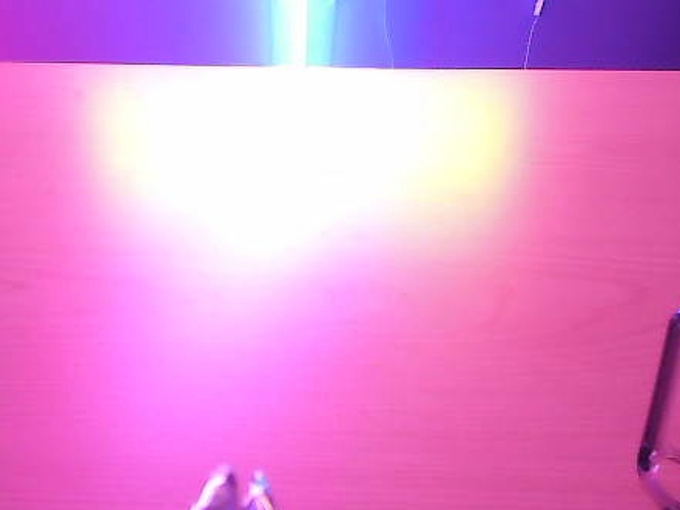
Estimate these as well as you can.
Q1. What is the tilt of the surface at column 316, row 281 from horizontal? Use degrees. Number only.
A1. 0

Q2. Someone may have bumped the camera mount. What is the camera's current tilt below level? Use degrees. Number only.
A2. 33

